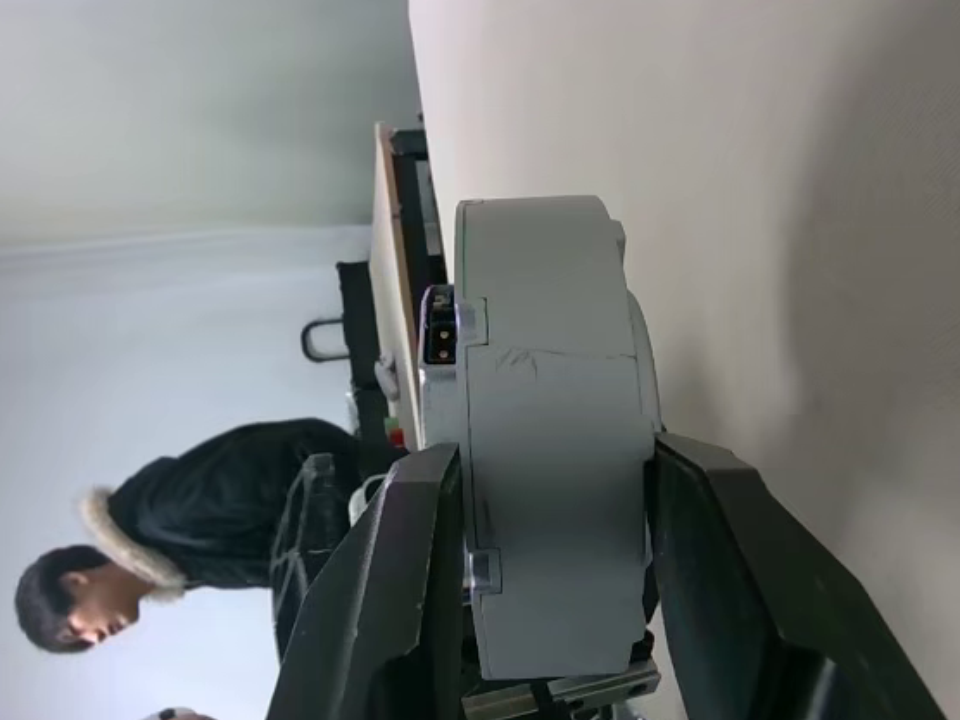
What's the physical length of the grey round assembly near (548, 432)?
Roughly 3.0 inches.
